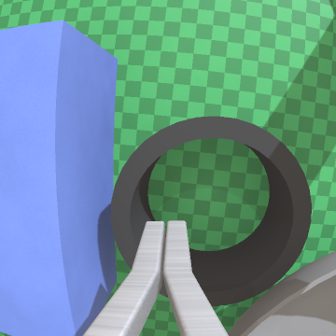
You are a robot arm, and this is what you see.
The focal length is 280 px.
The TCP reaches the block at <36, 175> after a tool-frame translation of 0.05 meters left, 0.02 meters up and 0.01 meters forward.
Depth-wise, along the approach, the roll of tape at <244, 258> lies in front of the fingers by 0.03 meters.
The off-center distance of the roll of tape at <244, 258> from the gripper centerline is 0.04 meters right.
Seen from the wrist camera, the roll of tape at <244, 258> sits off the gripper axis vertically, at 0.05 meters down.
